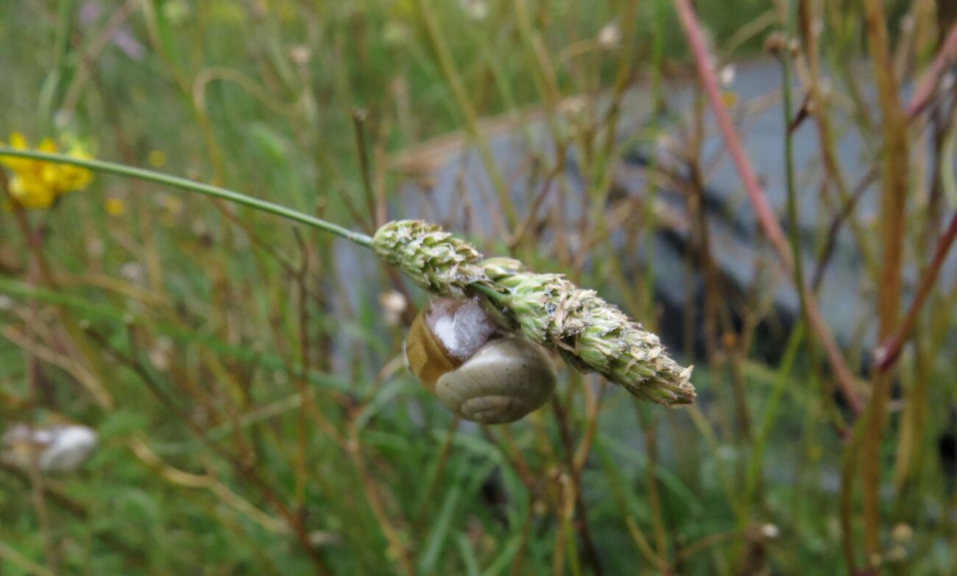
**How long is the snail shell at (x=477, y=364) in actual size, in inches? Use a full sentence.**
In the real world, the longest dimension of the snail shell at (x=477, y=364) is about 0.5 inches.

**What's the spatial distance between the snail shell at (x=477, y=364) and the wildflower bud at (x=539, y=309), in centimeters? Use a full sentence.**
The distance of the snail shell at (x=477, y=364) from the wildflower bud at (x=539, y=309) is about 1.4 centimeters.

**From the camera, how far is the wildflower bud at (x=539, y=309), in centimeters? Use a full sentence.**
Measured from the camera, the wildflower bud at (x=539, y=309) is 7.1 centimeters away.

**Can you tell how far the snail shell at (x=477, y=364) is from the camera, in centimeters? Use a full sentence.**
The snail shell at (x=477, y=364) is at a depth of 8.3 centimeters.

